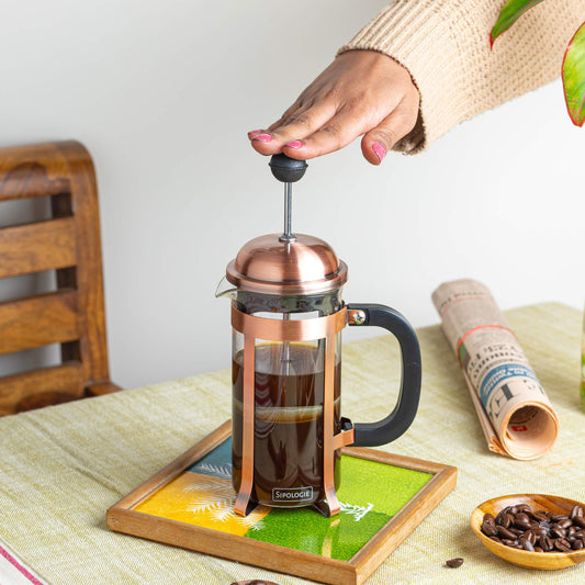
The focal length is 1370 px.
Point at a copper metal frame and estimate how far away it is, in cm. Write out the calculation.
Pixel: (328, 396)
Opposite edges: (289, 319), (324, 513)
Size in the image = √((324 - 289)² + (513 - 319)²) = 197 px
Physical size ≈ 13.1 cm
Distance = focal length × physical size / size in the image = 1370 × 13.1 / 197 = 91.1 cm
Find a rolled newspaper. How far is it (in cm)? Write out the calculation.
Pixel: (496, 372)
Opposite edges: (452, 282), (538, 456)
Size in the image = √((538 - 452)² + (456 - 282)²) = 194 px
Physical size ≈ 15.9 cm
Distance = focal length × physical size / size in the image = 1370 × 15.9 / 194 = 112.3 cm
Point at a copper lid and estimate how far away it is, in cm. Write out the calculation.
Pixel: (287, 266)
Opposite edges: (227, 266), (346, 267)
Size in the image = √((346 - 227)² + (267 - 266)²) = 119 px
Physical size ≈ 7.8 cm
Distance = focal length × physical size / size in the image = 1370 × 7.8 / 119 = 89.8 cm
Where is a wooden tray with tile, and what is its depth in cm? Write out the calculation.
Pixel: (291, 530)
Opposite edges: (107, 514), (429, 510)
Size in the image = √((429 - 107)² + (514 - 510)²) = 322 px
Physical size ≈ 22.1 cm
Distance = focal length × physical size / size in the image = 1370 × 22.1 / 322 = 94.0 cm
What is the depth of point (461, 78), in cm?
120.4
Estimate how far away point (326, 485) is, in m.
0.942
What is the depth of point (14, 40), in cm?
134.3
